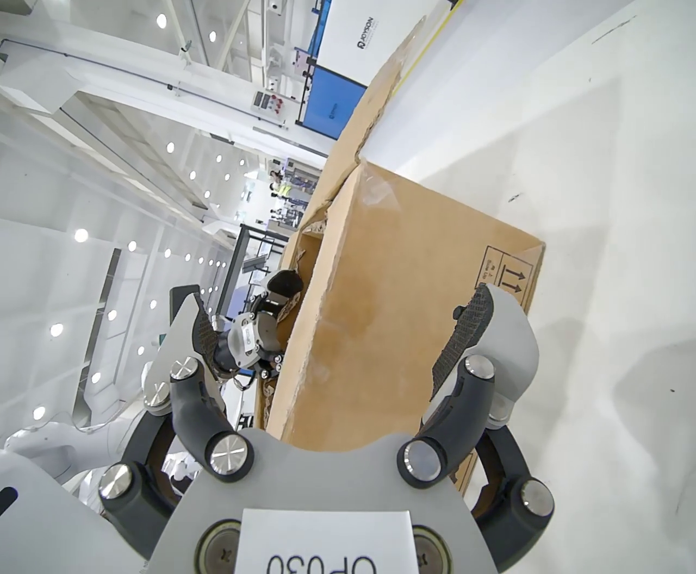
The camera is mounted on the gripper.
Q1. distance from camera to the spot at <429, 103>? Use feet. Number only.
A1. 6.9

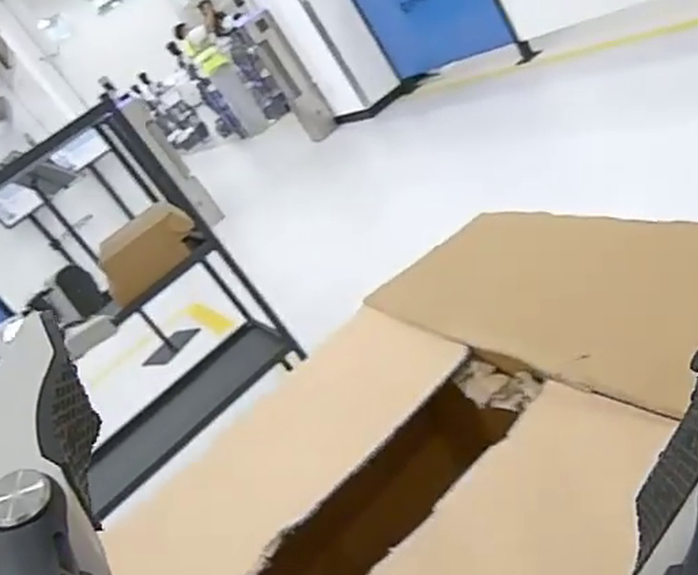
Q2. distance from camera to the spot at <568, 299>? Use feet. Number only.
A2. 1.1

